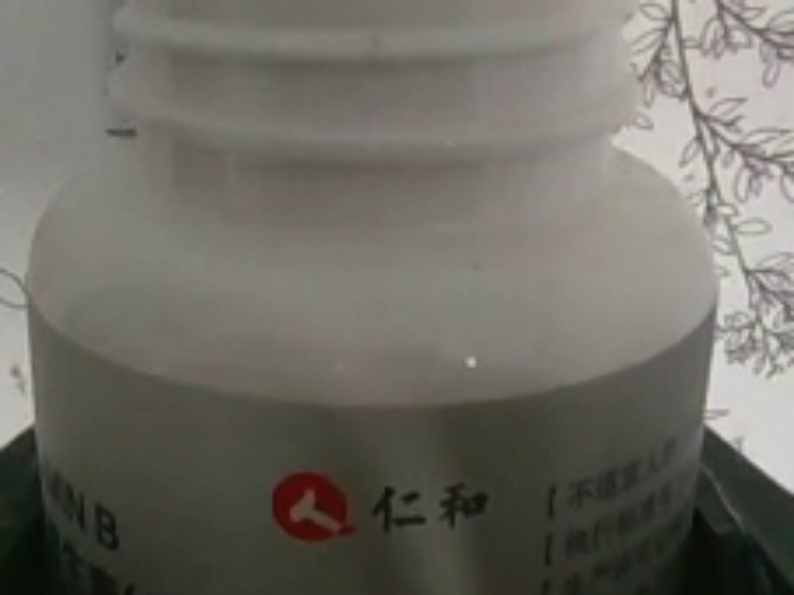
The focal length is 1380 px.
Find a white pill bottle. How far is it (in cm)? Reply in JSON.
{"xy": [372, 320], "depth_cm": 8.1}
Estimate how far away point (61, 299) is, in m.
0.090
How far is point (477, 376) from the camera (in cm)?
8.1
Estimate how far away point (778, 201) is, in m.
0.190
